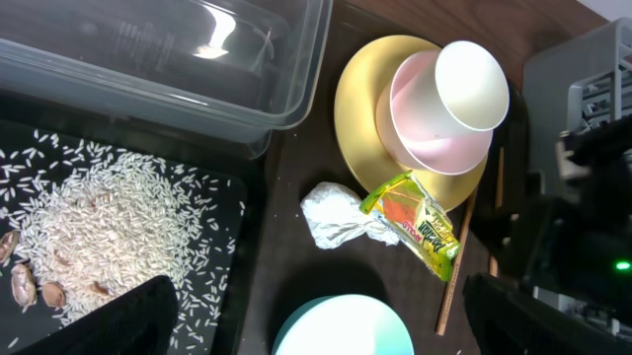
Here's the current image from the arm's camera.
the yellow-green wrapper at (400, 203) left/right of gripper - Right.
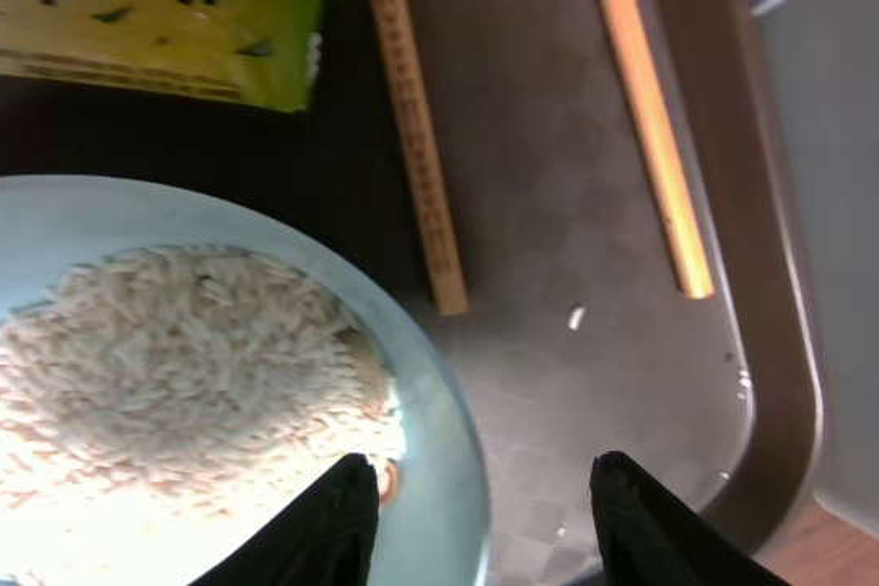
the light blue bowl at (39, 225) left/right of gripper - Left.
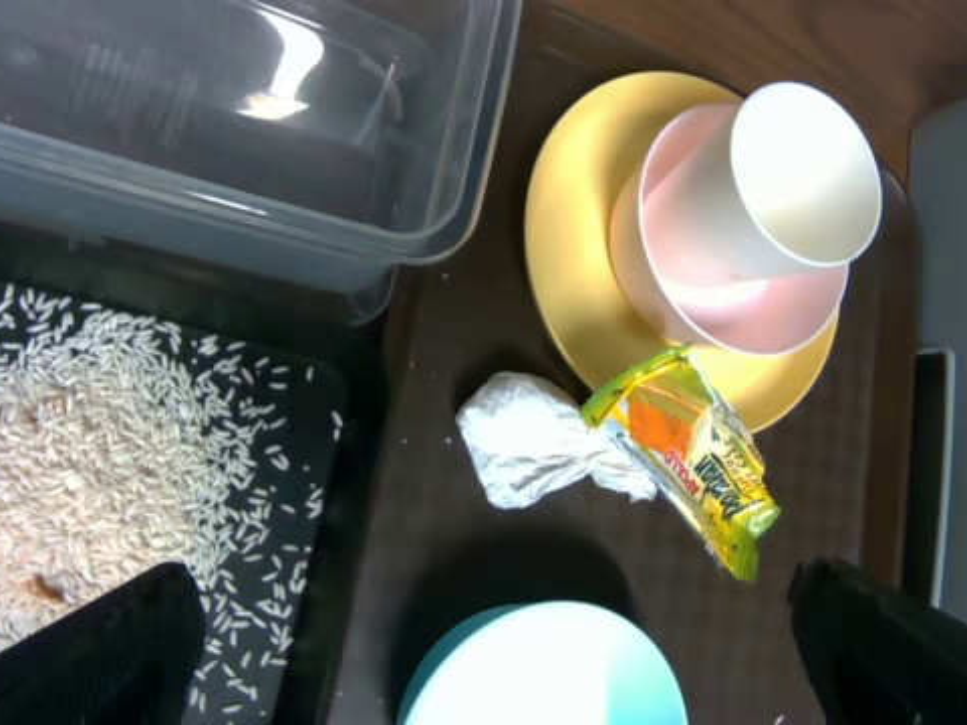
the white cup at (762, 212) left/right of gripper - Right.
